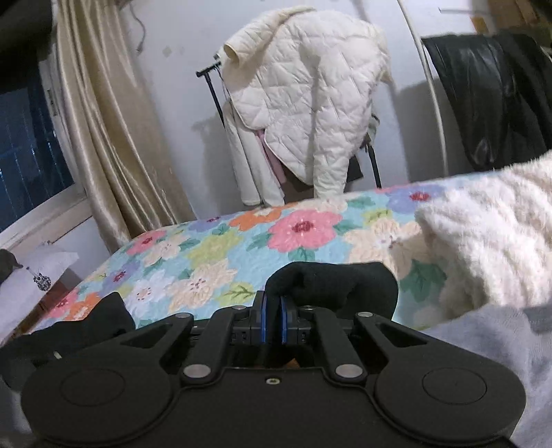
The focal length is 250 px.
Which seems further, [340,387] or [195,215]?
[195,215]

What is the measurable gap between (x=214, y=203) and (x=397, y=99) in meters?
1.150

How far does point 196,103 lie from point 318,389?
146.7cm

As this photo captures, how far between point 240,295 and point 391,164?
3.231ft

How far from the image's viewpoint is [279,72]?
27.92 inches

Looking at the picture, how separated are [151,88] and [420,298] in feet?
5.380

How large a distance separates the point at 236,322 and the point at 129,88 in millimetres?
1509

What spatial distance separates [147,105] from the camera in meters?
1.216

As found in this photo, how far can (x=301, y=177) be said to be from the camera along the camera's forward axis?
33.33 inches

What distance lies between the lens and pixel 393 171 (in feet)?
3.423

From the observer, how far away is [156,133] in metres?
1.263

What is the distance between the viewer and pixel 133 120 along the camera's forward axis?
1.083 metres

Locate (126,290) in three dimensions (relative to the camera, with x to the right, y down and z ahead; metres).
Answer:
(-0.324, 0.116, 0.505)

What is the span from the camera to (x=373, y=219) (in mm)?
424

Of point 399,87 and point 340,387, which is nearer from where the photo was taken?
point 340,387

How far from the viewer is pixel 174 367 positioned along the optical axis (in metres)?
0.066

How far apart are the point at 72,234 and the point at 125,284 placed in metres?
0.743

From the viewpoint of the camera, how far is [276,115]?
31.14 inches

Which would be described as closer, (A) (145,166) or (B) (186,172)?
(A) (145,166)

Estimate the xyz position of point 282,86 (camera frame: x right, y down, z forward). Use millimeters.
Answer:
(39, -497, 734)

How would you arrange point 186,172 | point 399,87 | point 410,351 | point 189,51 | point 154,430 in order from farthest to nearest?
point 186,172, point 189,51, point 399,87, point 410,351, point 154,430

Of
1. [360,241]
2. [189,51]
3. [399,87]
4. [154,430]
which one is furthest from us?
[189,51]

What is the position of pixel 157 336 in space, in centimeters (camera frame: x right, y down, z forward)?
(-3.9, 3.3, 7.7)
